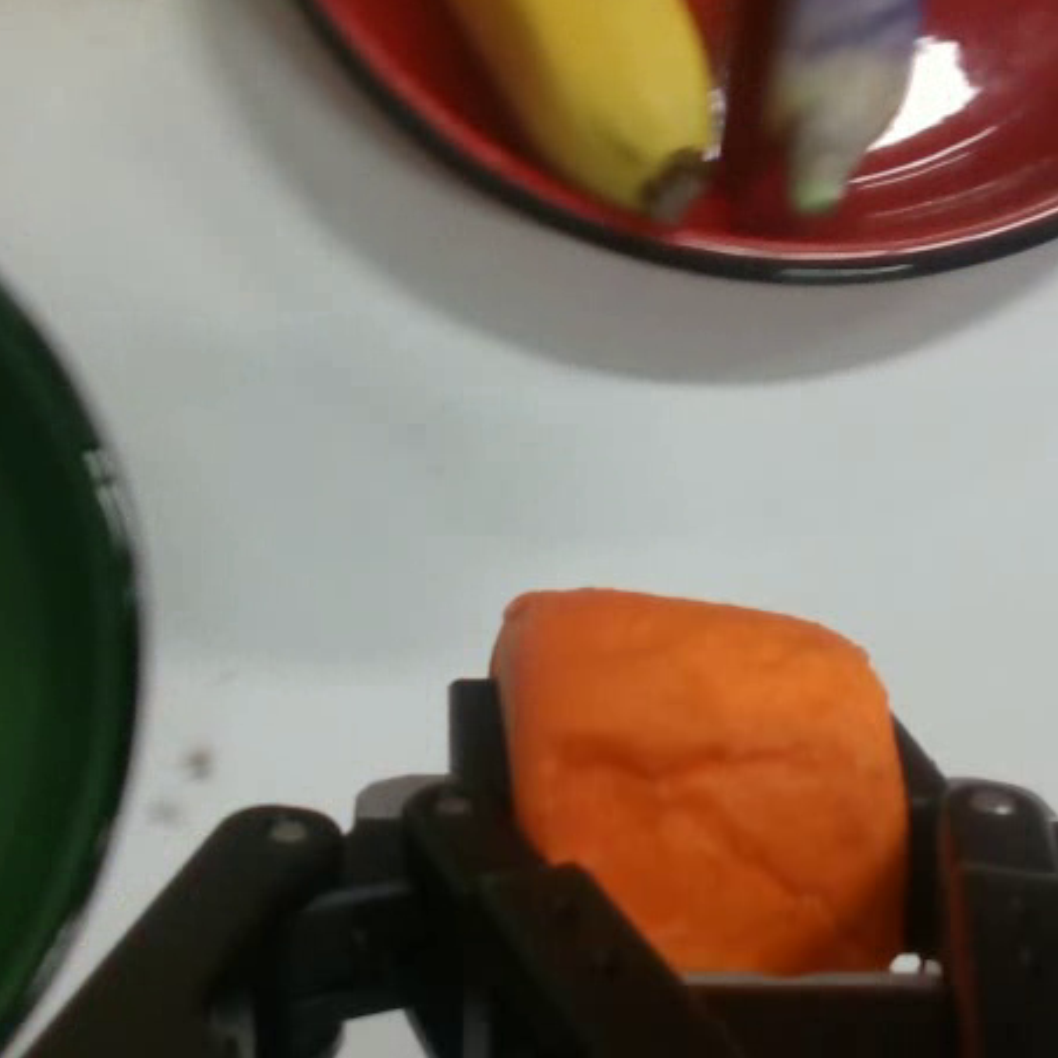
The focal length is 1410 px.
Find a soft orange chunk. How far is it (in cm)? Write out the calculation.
Location: (703, 785)
Edges: (510, 777), (906, 787)
Span in the image = sqrt((906 - 510)**2 + (787 - 777)**2) = 396 px
Real span ~ 3.9 cm
Depth = focal length * real span / span in the image = 1410 * 3.9 / 396 = 13.9 cm
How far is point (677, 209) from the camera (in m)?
0.291
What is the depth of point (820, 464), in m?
0.311
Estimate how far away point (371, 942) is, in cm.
12.9
